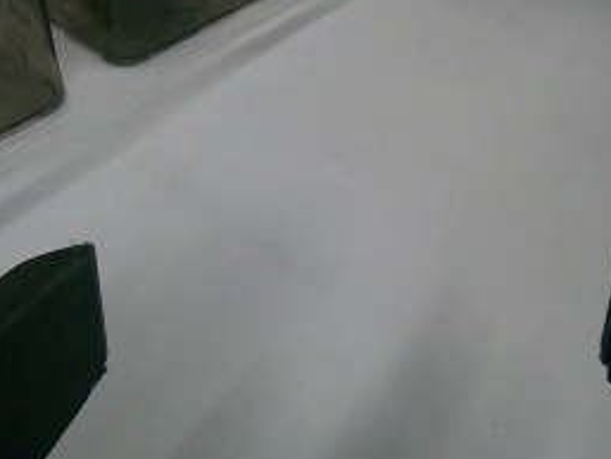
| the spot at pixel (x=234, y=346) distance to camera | 6 inches |
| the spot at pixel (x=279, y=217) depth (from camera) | 7 inches |
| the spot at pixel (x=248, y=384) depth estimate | 5 inches |
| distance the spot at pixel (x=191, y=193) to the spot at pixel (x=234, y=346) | 2 inches |
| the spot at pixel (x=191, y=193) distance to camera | 7 inches |
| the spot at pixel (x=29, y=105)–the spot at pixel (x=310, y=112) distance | 4 inches |
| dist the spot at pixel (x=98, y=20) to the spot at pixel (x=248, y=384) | 6 inches |
